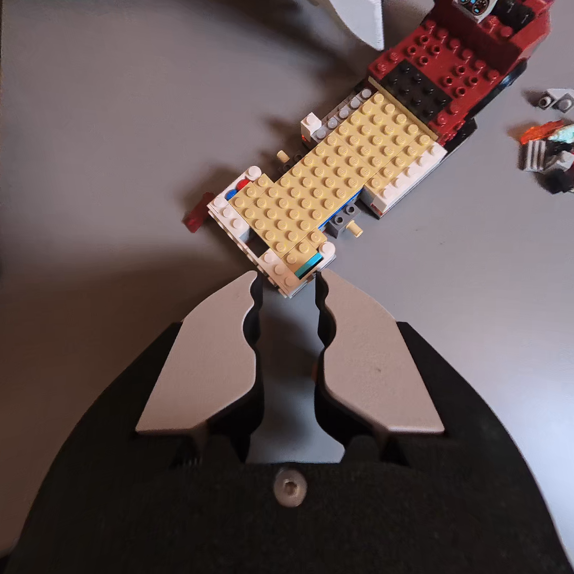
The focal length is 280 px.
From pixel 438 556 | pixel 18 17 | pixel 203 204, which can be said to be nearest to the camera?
pixel 438 556

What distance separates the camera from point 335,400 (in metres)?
0.068

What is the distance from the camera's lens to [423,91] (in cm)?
13.6

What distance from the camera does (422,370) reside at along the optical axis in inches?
2.98

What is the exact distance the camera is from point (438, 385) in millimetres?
72

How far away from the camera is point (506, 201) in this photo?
0.151 meters

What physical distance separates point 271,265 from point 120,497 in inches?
4.09

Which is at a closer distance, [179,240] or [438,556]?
[438,556]

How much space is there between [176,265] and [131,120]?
10.1 centimetres

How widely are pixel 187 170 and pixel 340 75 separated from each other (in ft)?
0.357

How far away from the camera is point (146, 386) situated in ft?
0.236

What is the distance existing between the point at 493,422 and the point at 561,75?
20.5cm

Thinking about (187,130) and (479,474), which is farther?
(187,130)

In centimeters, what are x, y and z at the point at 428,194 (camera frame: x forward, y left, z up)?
(15.6, -7.9, 5.2)

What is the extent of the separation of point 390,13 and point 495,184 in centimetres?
12.3

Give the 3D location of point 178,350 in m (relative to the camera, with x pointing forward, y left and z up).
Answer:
(0.083, 0.032, -0.019)

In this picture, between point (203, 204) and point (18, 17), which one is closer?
point (203, 204)

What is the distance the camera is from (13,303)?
0.568 ft

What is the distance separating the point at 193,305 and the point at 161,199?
0.227 ft

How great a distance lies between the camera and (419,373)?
75mm

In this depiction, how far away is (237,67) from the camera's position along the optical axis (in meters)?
0.179

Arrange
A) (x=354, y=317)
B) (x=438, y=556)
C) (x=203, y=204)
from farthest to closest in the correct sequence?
(x=203, y=204) → (x=354, y=317) → (x=438, y=556)

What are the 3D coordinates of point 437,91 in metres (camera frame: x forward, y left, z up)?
(0.135, -0.072, 0.094)
